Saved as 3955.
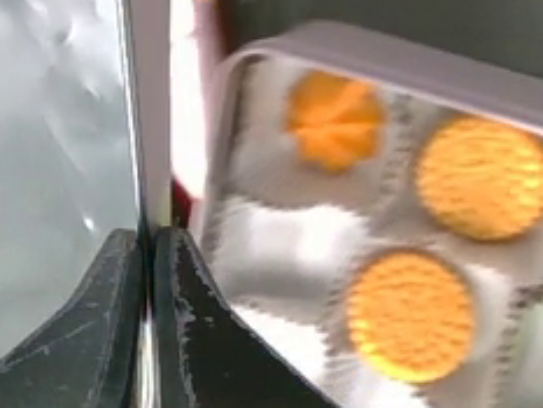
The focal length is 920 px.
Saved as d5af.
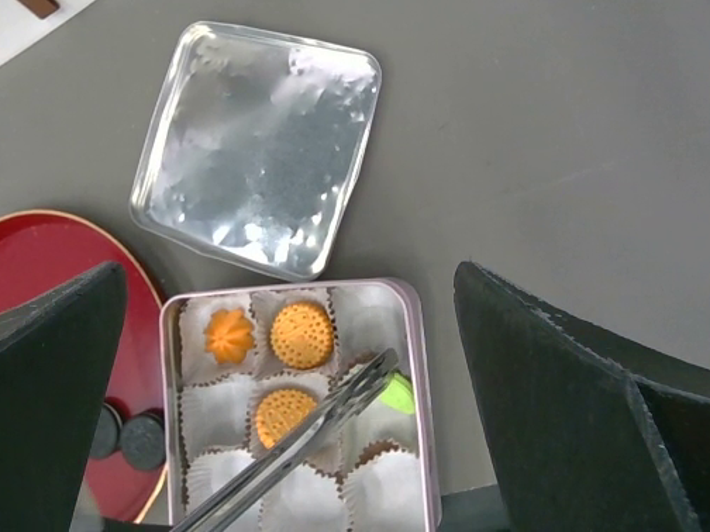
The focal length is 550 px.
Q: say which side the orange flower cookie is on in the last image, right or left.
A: left
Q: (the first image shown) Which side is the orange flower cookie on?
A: right
